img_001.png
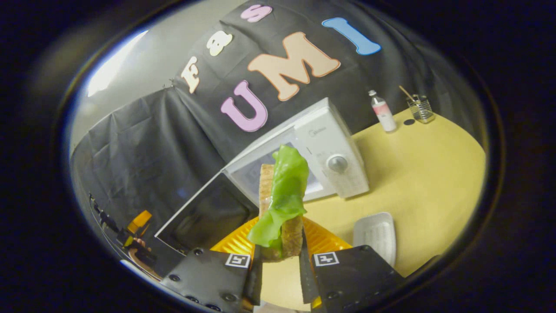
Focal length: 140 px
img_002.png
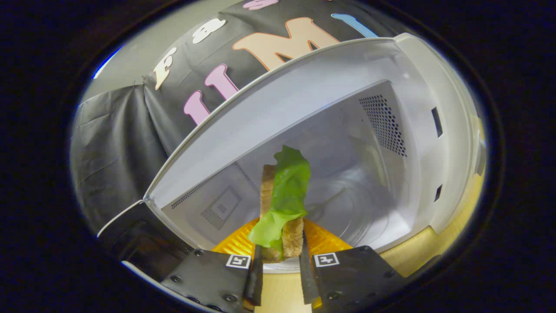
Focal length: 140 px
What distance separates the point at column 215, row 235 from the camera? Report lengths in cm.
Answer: 18.4 cm
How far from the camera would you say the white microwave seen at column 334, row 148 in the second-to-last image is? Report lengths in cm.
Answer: 26.2 cm
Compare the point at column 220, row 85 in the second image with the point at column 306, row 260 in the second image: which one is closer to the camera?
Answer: the point at column 306, row 260 in the second image
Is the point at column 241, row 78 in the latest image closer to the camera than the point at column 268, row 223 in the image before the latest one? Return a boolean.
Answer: false
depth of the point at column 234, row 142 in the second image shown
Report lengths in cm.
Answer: 7.2 cm
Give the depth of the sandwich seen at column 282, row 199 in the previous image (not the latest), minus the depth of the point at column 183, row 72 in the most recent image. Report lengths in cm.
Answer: -30.4 cm
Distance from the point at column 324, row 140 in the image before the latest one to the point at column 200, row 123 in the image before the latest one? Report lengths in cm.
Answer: 99.4 cm
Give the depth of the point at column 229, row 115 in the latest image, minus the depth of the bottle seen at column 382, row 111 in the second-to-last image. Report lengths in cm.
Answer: -31.1 cm
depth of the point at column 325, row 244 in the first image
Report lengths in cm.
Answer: 8.3 cm
